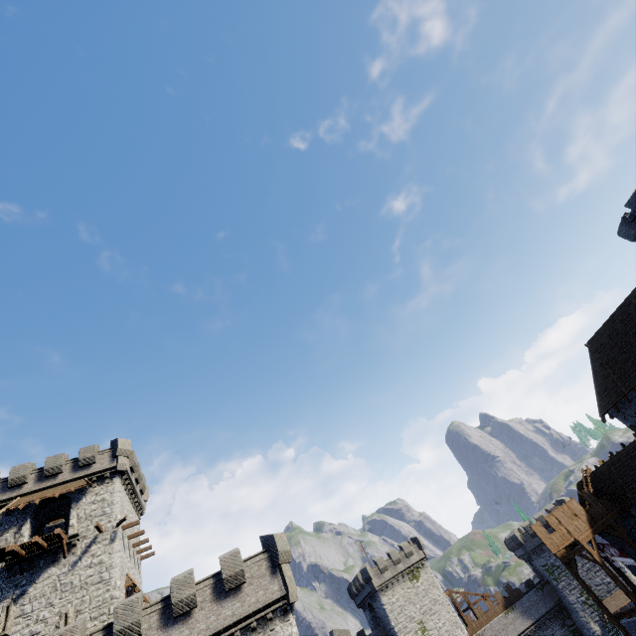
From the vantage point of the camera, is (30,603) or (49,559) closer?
(30,603)

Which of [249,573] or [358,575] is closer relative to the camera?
[249,573]

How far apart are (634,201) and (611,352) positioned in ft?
45.0

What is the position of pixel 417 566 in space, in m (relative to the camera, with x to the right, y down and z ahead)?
(15.74, 39.24, 50.12)

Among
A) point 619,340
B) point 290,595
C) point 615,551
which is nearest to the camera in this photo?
point 290,595

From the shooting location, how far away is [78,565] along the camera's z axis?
24.5 m

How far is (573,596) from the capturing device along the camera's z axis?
46781 mm

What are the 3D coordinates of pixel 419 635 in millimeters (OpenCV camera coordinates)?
(14134, 44056, 44125)

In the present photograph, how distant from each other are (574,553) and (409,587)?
3315 centimetres

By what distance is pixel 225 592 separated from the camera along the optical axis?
65.9 ft

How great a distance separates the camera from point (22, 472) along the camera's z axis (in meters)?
28.1

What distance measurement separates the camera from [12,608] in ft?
72.7

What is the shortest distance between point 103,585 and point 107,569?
98 cm

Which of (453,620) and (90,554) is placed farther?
(453,620)

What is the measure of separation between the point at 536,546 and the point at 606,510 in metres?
33.8

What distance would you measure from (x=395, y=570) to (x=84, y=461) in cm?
4663

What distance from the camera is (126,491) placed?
3164 centimetres

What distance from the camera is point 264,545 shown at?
22.5 metres

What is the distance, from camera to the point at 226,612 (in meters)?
19.4

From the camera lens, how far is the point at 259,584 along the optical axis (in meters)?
20.6

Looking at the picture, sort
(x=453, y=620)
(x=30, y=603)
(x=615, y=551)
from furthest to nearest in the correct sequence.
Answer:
(x=453, y=620), (x=615, y=551), (x=30, y=603)

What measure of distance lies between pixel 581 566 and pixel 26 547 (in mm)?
69792

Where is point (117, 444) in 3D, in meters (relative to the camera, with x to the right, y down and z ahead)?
(-19.65, 12.43, 31.20)
